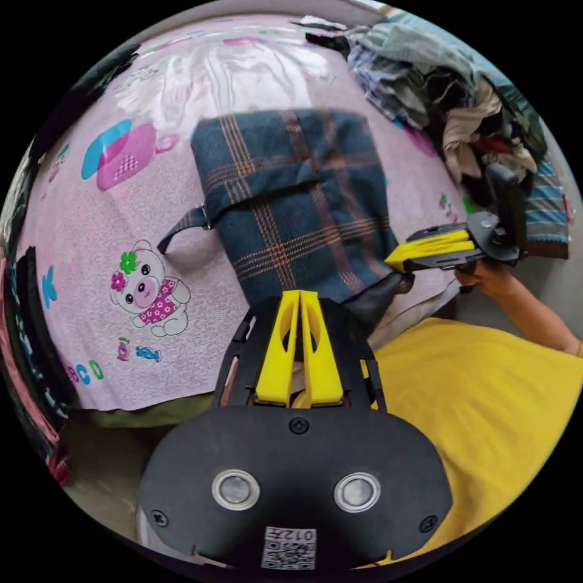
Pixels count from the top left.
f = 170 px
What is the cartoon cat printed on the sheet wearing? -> It's a bear, not a cat; it wears a pink patterned top.
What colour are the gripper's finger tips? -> The gripper's finger tips are yellow.
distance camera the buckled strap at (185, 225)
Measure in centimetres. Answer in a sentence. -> I'd say 21.2 cm.
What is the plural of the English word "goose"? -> Geese
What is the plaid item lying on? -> It is lying on a pink sheet printed with cartoon pictures and letters.
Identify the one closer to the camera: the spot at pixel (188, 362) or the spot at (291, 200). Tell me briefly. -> The spot at (291, 200).
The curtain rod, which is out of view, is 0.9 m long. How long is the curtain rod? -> 0.9 m
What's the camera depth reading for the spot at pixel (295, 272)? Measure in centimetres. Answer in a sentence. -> It's 24.1 cm away.
